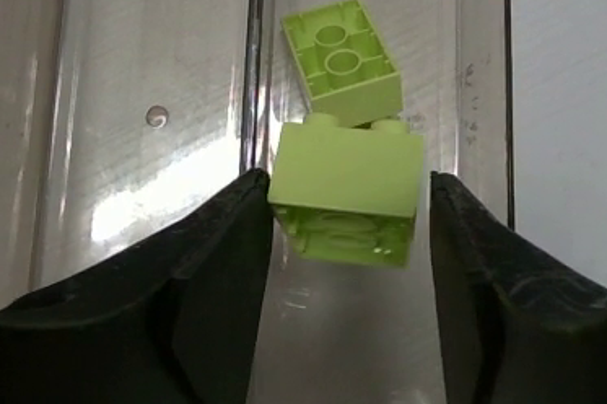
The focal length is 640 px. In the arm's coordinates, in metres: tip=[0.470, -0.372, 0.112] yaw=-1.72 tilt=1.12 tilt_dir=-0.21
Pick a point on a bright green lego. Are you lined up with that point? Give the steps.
Bright green lego: pixel (345, 183)
Going straight down, the gripper lands at: (348, 187)
Gap right in the image ≈ -0.003 m
Gap up in the image ≈ 0.000 m
Image right, in the arm's axes = (cos(yaw), sin(yaw)) = (cos(-1.72), sin(-1.72)) = (-0.149, -0.989)
Image up, in the arm's axes = (-sin(yaw), cos(yaw)) = (0.989, -0.149)
Move = gap right · image right + gap up · image up = -0.003 · (-0.149, -0.989) + 0.000 · (0.989, -0.149) = (0.000, 0.003) m
Goal = tip + move = (0.470, -0.372) + (0.000, 0.003) = (0.470, -0.369) m
Length of the move = √(0.000² + 0.003²) = 0.003 m
Lined up (within 0.02 m)? 0.003 < 0.02, so yes
